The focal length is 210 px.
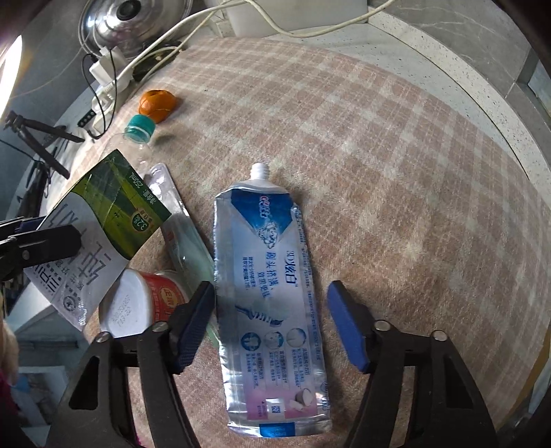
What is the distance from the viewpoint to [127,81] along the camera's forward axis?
0.237 m

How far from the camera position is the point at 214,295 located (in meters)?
0.106

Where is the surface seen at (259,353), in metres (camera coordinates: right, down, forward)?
(-0.006, 0.063, 0.095)

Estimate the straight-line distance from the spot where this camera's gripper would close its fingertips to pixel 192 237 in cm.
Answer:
6.8

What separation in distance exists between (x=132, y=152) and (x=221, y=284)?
0.204m

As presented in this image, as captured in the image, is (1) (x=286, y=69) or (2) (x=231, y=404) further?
(1) (x=286, y=69)

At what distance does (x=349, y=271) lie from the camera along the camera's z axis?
0.123 metres

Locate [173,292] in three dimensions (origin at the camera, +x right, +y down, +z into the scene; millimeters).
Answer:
(-61, 39, 119)

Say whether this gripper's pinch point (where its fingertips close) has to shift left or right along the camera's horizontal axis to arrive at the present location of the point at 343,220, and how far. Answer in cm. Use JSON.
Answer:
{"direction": "right", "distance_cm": 4.6}

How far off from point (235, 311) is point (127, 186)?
0.341 feet

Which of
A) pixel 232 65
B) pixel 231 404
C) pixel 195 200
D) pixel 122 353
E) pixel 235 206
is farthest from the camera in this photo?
pixel 232 65

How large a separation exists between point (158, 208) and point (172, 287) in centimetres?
5.5

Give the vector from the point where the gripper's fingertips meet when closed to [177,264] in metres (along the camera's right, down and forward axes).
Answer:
(-0.069, -0.011, 0.012)

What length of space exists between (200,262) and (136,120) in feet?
0.523

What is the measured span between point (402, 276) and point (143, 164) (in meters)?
0.250

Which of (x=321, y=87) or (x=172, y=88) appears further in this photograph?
(x=172, y=88)

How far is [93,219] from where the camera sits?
0.098 metres

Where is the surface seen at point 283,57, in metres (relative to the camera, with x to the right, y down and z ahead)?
(0.015, -0.215, 0.201)

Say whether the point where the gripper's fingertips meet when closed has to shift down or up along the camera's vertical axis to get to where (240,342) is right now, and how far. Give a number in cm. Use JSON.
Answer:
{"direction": "down", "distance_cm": 2.1}

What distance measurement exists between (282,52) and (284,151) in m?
0.175

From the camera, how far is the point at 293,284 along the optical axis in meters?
0.112

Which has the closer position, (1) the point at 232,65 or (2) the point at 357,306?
(2) the point at 357,306

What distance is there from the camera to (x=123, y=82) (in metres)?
0.229

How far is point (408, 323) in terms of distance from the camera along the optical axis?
0.099m

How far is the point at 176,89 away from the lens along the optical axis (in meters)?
0.221

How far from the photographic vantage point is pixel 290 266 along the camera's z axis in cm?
11.6

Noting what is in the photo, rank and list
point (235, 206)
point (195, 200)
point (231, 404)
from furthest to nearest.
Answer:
point (195, 200), point (235, 206), point (231, 404)
